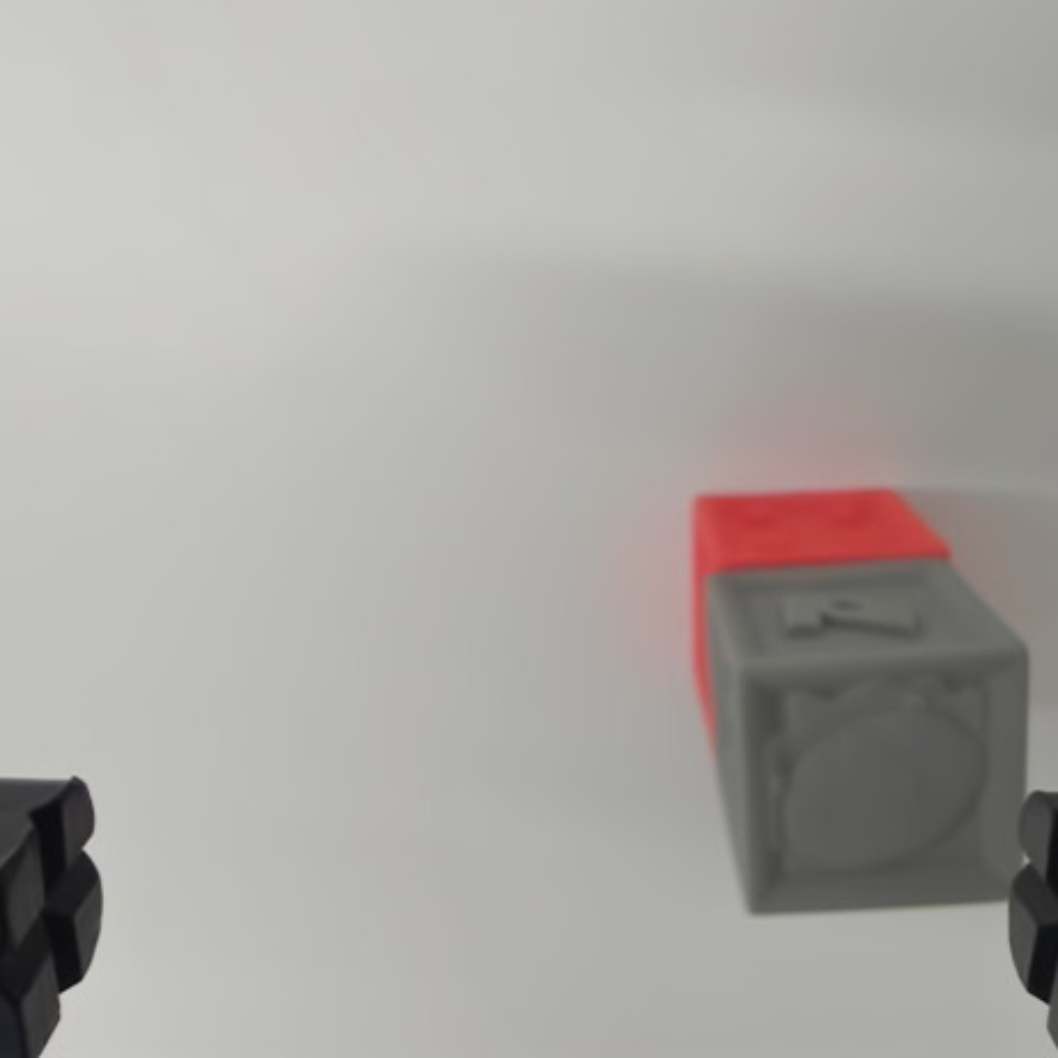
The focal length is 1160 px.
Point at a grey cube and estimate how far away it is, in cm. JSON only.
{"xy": [870, 680], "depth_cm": 21.9}
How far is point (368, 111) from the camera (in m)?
0.287
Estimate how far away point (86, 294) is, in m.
0.299
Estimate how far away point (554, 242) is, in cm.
29.5
